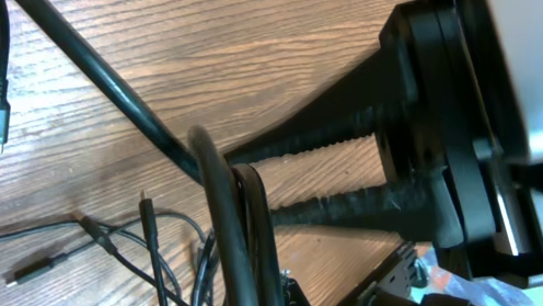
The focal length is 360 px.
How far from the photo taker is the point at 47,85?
275 millimetres

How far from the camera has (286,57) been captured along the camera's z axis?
1.412 feet

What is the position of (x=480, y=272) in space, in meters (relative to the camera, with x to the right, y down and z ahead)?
(0.074, 0.043, 0.124)

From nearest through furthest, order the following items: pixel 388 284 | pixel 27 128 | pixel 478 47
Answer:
1. pixel 478 47
2. pixel 27 128
3. pixel 388 284

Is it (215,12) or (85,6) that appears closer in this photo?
(85,6)

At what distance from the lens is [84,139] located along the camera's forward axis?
292 millimetres

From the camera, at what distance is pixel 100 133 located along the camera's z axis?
0.299 m

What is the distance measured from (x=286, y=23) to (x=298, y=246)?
0.892 feet

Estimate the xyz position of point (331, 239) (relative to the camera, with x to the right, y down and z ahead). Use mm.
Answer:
(82, 119, 484)

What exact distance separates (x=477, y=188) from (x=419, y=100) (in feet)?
0.104

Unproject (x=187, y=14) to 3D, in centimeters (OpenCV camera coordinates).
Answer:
(-8.1, -13.3, 35.0)

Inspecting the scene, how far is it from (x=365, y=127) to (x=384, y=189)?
0.022m

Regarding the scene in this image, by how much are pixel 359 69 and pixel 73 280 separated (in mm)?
286

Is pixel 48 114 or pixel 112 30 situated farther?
pixel 112 30

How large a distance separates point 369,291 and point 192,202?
30.3 cm

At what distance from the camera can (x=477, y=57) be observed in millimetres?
103

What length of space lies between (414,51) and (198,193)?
0.929 ft

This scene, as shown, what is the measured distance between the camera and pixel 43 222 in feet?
0.895

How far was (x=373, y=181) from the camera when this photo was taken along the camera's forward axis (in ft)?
1.783

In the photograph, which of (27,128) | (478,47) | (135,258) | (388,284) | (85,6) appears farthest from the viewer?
(388,284)

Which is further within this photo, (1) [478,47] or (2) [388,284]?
(2) [388,284]

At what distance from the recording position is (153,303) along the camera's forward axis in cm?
32.7

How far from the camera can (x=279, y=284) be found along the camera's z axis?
7.2 cm
